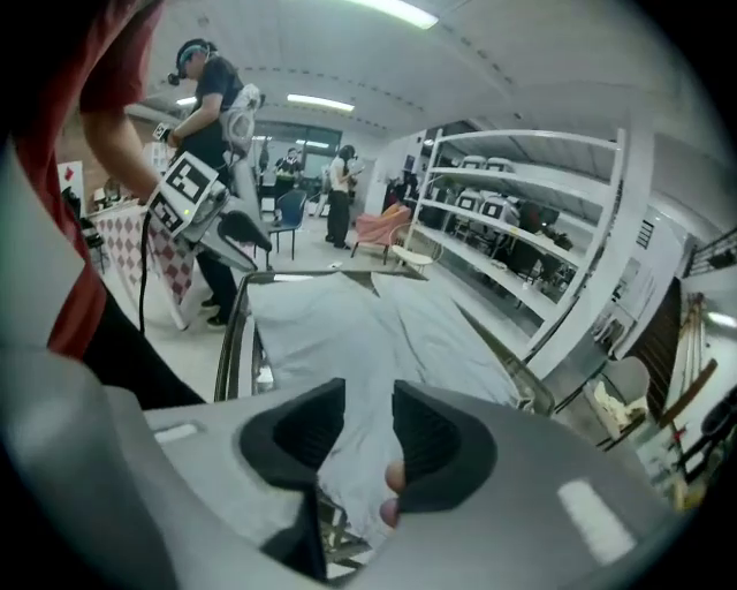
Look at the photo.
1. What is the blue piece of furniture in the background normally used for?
Sitting on
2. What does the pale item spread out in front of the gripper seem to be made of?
It seems to be made of fabric.
3. Given 0.9 m, is the cloth at <346, 322> nearer the camera than that?
Yes.
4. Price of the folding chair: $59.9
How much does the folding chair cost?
The folding chair costs $59.9.
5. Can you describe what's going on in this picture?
A wide, fisheye view looks past a gripper's dark jaws toward pale fabric laid over a framed surface in a brightly lit workshop-like room. A person in red is close by on the left, and another person wearing headgear stands behind. Farther back there are more people, some chairs and a tall white shelving unit.
6. Is the spot at pixel <511, 231> or the spot at pixel <476, 184> the nearer one?
The spot at pixel <511, 231>.
